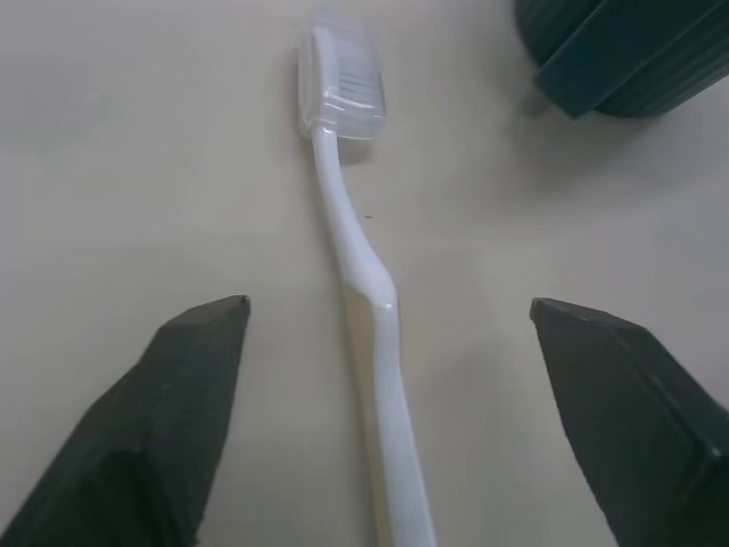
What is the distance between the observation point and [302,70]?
13.7 cm

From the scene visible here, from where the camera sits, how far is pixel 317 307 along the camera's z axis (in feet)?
0.398

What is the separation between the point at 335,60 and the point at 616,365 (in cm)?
11.3

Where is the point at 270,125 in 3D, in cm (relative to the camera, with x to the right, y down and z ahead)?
(-2.9, -4.6, 13.7)

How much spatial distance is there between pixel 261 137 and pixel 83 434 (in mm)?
99

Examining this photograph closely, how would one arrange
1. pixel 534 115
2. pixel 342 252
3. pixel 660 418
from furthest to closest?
1. pixel 534 115
2. pixel 342 252
3. pixel 660 418

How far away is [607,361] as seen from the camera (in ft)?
0.236

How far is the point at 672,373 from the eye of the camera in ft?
0.208

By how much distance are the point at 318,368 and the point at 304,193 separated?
52mm

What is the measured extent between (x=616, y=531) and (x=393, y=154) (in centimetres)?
11.3

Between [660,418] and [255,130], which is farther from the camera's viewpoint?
[255,130]

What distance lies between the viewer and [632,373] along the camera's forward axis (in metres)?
0.066

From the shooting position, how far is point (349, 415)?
4.31 inches

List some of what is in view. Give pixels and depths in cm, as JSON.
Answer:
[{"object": "toothbrush", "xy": [365, 284], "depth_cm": 11.5}]

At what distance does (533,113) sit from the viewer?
0.167 m

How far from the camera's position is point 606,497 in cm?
7.0

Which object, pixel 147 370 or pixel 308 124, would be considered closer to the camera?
pixel 147 370

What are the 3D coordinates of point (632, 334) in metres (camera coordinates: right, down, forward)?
(0.043, 0.010, 0.072)
